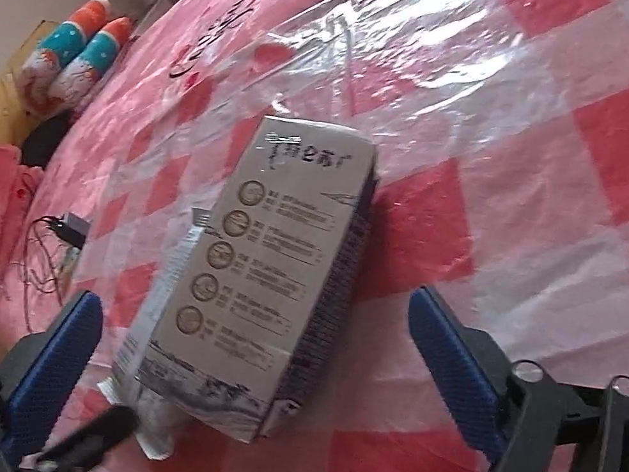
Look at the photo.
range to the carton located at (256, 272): 15 cm
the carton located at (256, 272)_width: 7 cm
